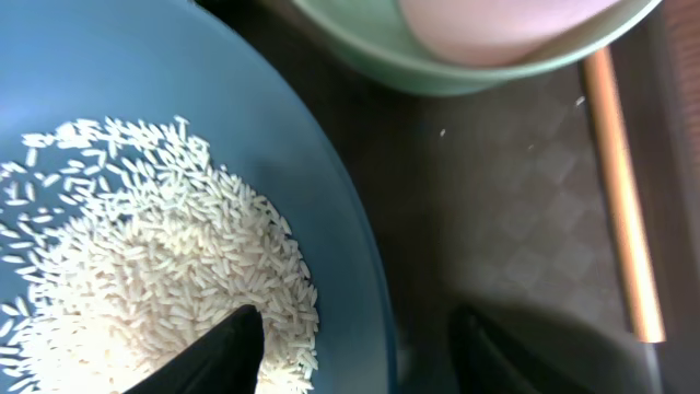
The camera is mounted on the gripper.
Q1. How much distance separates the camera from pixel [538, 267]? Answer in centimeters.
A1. roughly 12.6 cm

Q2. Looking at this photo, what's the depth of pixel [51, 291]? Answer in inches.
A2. roughly 4.6 in

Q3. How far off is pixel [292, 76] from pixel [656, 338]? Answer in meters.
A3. roughly 0.160 m

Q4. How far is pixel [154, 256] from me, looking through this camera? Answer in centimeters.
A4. roughly 11.5 cm

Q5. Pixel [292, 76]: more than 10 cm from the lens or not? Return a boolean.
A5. true

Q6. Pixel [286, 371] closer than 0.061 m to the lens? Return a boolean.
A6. false

